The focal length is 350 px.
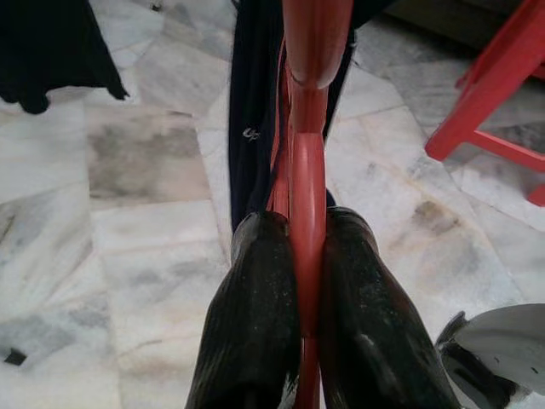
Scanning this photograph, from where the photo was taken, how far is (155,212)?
0.883 metres

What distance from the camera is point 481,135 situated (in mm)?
857

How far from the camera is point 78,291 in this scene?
794 mm

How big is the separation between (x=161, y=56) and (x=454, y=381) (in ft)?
3.826

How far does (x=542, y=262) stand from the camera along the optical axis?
32.70 inches

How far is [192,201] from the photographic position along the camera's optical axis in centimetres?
89.8

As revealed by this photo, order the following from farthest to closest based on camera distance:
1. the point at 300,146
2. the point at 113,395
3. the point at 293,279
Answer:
the point at 113,395
the point at 300,146
the point at 293,279

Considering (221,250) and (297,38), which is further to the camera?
(221,250)

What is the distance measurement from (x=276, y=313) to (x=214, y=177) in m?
0.891

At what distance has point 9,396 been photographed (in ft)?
2.301

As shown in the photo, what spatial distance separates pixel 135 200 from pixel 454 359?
78.8 centimetres

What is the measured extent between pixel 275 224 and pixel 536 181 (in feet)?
3.644

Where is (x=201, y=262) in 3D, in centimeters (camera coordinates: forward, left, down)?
(82.8, 17.8, 14.5)

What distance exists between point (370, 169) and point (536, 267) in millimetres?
468

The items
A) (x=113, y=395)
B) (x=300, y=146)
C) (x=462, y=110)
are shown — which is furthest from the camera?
(x=462, y=110)

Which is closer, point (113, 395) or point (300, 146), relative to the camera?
point (300, 146)

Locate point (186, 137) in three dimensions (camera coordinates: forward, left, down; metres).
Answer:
(0.986, 0.254, -0.188)

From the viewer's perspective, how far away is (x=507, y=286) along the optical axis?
0.800 metres

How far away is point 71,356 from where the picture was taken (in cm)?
73.4

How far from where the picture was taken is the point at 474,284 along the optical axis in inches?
31.56

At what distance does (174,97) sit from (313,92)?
106.5cm

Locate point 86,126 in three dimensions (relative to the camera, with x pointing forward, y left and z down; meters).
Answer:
(1.000, 0.555, -0.224)
